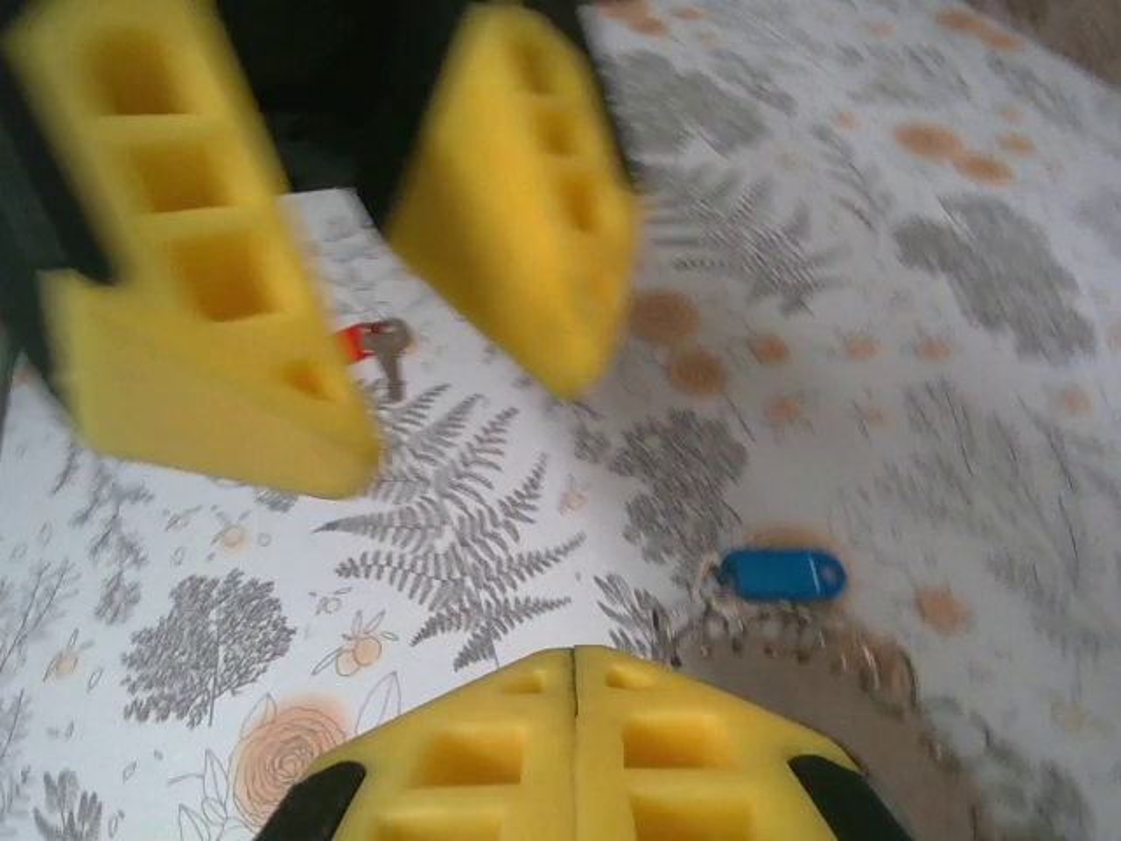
the blue tag located at (x=761, y=573) long side (cm) ... 5
width of the blue tag located at (x=761, y=573) (cm) ... 2
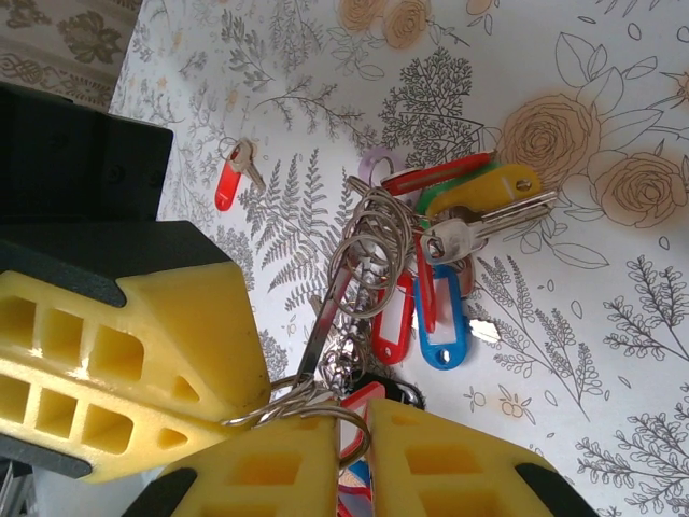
the yellow tag located at (x=508, y=183) long side (cm) ... 5
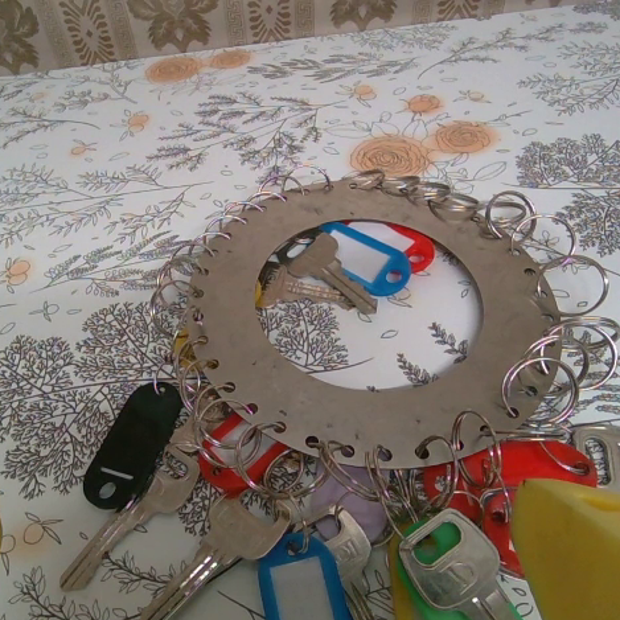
the black tag located at (x=120, y=472) long side (cm) ... 5
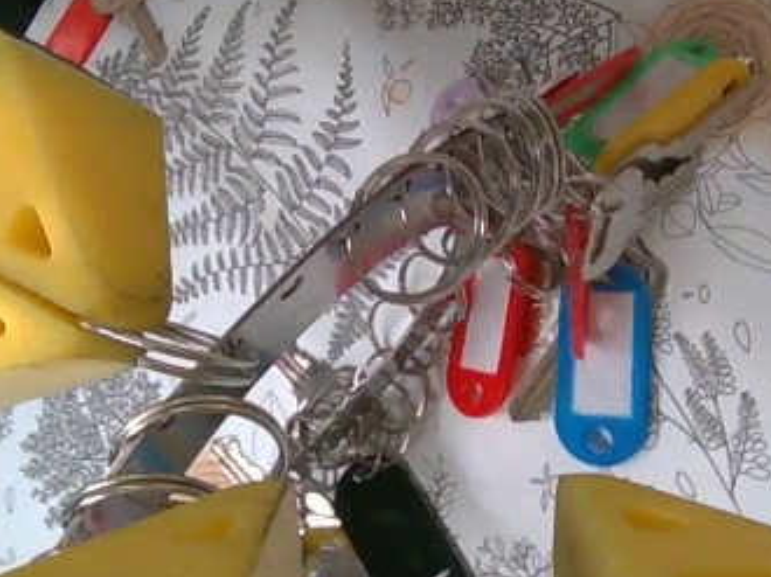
the red-tagged key located at (x=494, y=335) long side (cm) ... 5
